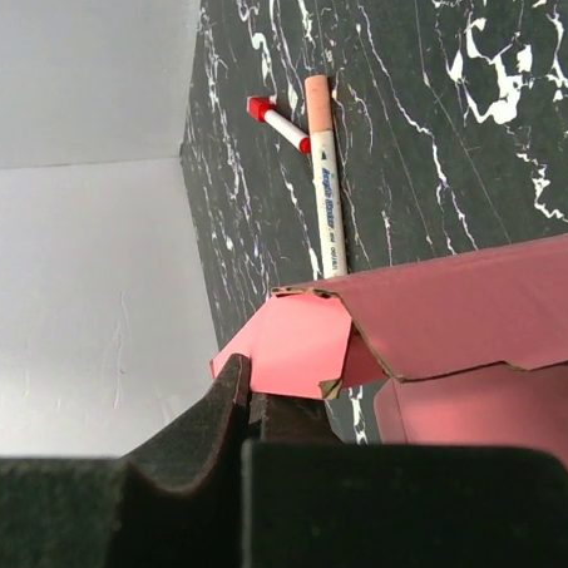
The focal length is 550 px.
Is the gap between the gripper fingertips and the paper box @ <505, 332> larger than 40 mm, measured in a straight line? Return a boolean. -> true
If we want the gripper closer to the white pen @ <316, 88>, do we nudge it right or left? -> right
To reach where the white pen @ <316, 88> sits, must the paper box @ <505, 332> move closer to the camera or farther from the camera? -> farther
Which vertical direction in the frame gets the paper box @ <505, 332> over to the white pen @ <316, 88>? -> up
